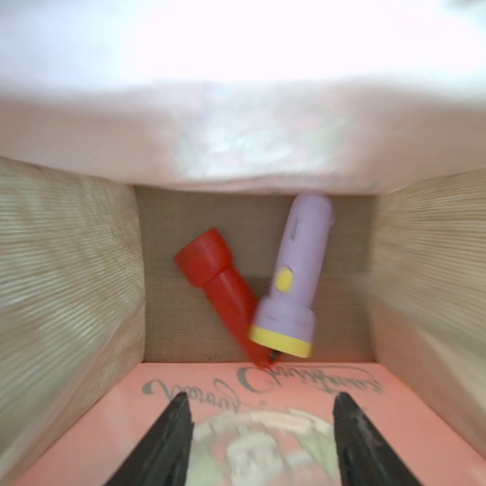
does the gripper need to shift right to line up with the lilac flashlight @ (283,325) yes
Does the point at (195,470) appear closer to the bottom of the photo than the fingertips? yes
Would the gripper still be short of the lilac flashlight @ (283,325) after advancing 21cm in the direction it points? no
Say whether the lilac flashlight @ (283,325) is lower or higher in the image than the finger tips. higher
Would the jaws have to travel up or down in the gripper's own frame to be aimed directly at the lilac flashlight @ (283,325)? down
